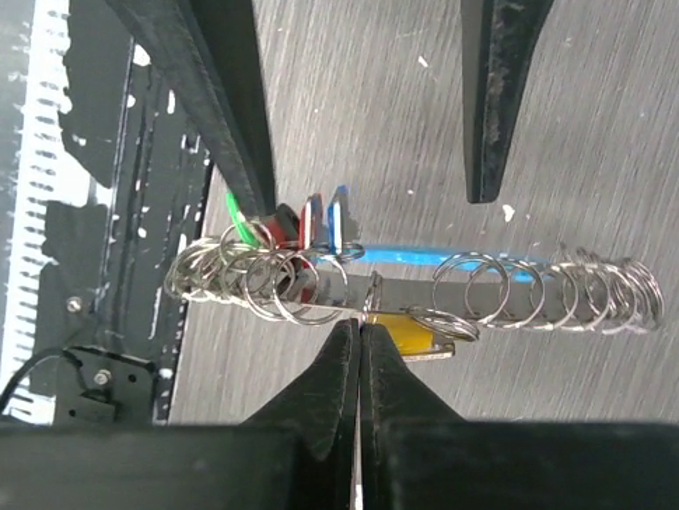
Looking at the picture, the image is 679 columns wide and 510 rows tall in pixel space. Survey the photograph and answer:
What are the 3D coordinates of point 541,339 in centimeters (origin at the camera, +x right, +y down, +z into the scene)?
(13.4, 5.6, 35.7)

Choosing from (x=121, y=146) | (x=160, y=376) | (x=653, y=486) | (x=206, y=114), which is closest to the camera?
(x=653, y=486)

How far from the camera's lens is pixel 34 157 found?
37.8 centimetres

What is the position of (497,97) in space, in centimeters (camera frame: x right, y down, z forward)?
(2.9, -2.9, 10.0)

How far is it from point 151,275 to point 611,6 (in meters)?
0.336

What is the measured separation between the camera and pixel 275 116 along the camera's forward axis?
35.3 cm

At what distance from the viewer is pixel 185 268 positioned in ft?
0.588

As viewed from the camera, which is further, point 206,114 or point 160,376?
point 160,376

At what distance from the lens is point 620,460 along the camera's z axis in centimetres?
3.2

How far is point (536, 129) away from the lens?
13.05 inches

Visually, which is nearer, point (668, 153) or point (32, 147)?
point (668, 153)

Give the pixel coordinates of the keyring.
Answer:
[545,292]

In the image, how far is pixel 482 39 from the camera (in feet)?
0.304

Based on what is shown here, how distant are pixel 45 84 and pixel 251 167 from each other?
0.317 m

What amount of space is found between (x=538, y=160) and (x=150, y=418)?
32.1 centimetres

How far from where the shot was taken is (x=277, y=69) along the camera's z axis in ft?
1.138

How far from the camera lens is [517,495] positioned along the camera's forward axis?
3.1 cm

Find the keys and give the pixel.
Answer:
(308, 219)

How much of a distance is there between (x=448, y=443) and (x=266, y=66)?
34.4cm
